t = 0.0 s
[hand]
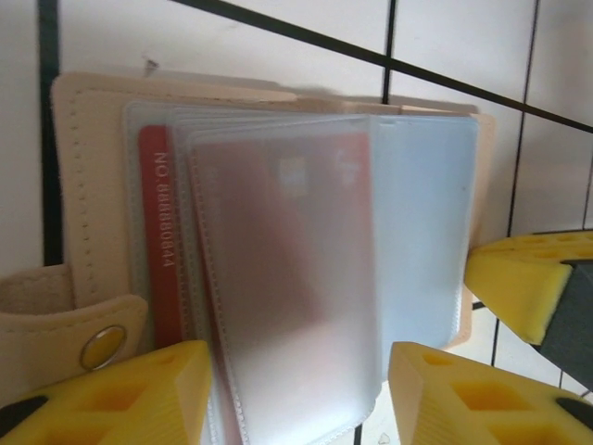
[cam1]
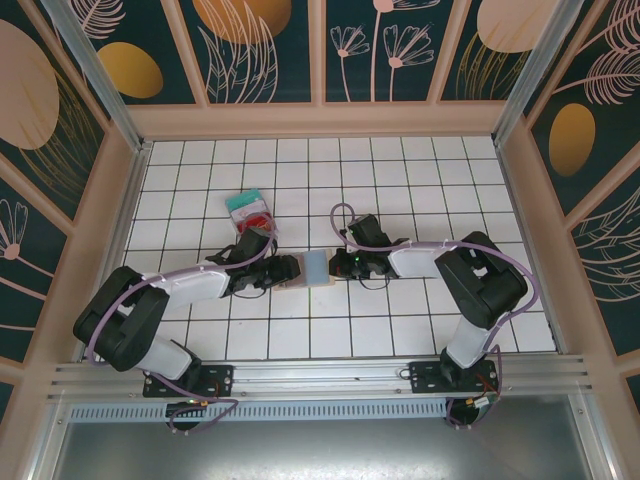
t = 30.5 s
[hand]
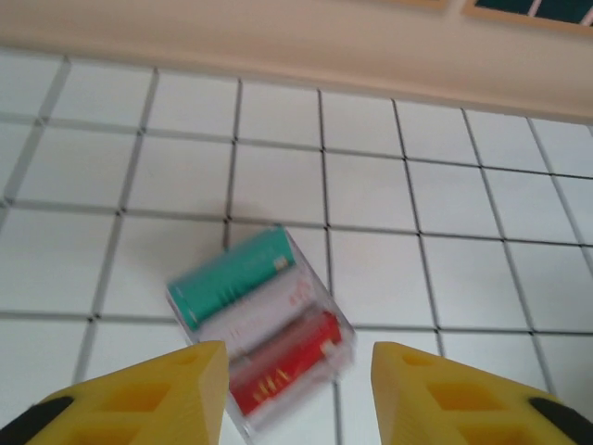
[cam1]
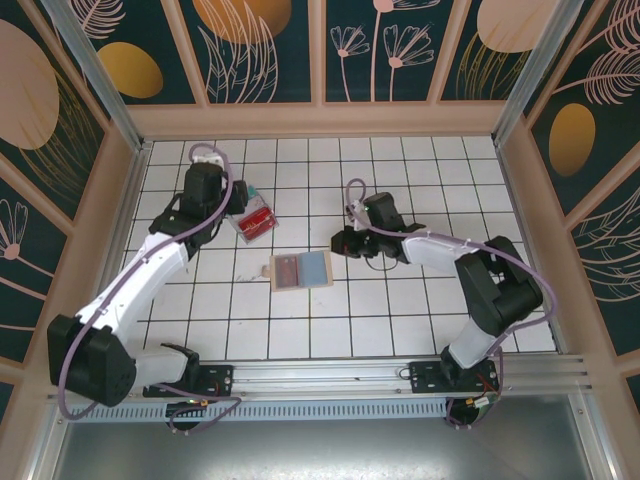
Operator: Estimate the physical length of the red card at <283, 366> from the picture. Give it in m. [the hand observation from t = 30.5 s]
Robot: 0.090
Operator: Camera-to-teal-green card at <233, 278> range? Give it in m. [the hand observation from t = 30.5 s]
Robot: 0.265
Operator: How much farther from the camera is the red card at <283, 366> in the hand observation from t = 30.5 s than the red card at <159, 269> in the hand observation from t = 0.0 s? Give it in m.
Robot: 0.173
